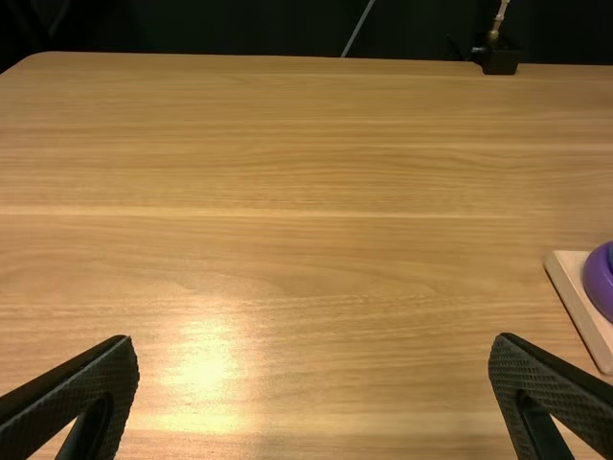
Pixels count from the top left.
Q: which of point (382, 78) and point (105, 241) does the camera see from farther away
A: Point (382, 78).
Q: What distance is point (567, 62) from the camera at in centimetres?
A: 65.1 centimeters.
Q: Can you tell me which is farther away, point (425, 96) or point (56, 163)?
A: Point (425, 96).
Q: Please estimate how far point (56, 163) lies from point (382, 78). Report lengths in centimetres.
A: 40.4 centimeters.
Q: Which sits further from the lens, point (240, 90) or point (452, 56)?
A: Point (452, 56).
